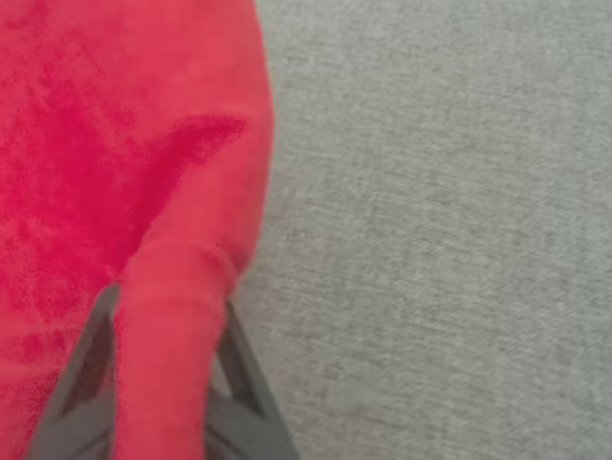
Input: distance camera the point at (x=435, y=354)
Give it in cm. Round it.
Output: Roughly 14 cm from the viewpoint.
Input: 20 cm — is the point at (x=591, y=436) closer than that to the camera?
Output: yes
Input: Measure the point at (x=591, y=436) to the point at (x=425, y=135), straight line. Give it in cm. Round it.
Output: Estimated: 8 cm.
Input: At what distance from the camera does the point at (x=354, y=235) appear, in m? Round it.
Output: About 0.16 m.
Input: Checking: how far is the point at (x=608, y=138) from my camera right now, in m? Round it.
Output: That's 0.19 m.
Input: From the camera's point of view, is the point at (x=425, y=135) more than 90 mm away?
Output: yes
